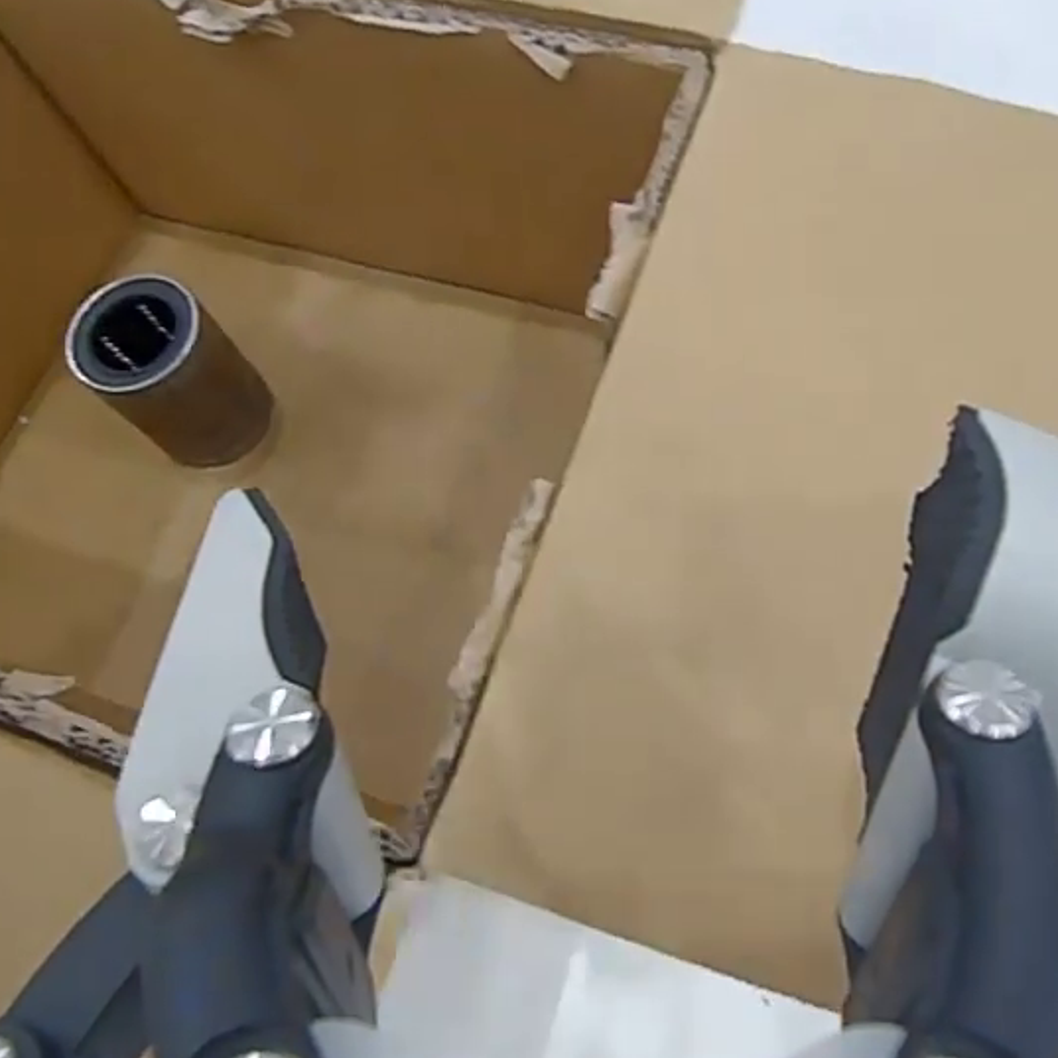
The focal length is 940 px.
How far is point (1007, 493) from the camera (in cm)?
9.5
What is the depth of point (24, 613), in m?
0.38
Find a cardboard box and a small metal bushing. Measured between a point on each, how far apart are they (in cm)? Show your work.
Cardboard box: pixel (341, 8), depth ≈ 29.4 cm
Small metal bushing: pixel (140, 341), depth ≈ 36.8 cm
Gap across the image ≈ 14.0 cm
Depth gap = 36.8 - 29.4 = 7.4 cm
Distance = √(gap across the image² + depth gap²) = √(14.0² + 7.4²) = 15.8 cm
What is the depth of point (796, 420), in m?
0.22
